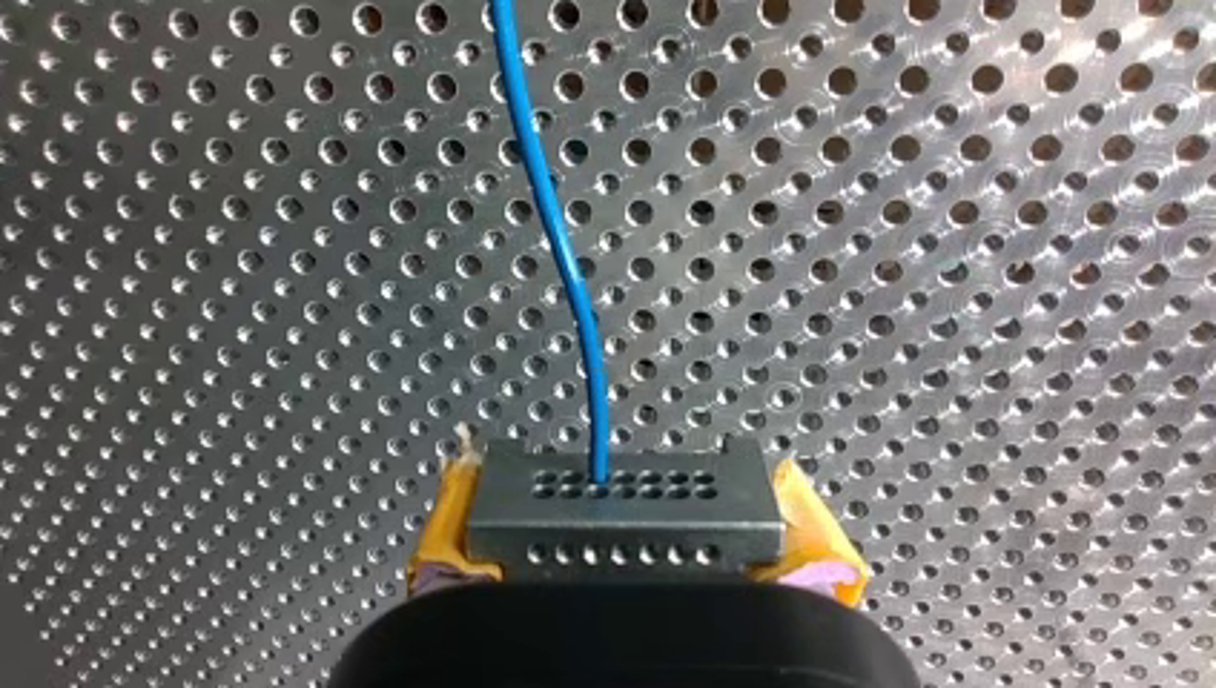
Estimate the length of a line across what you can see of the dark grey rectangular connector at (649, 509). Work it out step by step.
Actual span ≈ 4.2 cm
Edges: (471, 511), (775, 508)
Apparent span = √((775 − 471)² + (511 − 508)²) = 304 px
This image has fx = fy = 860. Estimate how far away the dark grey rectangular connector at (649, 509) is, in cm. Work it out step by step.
Depth = focal length × actual span ÷ apparent span = 860 × 4.2 ÷ 304 = 11.9 cm
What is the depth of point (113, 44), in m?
0.274
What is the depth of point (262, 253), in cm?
30.7
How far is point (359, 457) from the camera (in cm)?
35.1
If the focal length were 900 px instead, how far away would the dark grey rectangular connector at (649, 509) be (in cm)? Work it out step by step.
Depth = focal length × actual span ÷ apparent span = 900 × 4.2 ÷ 304 = 12.4 cm
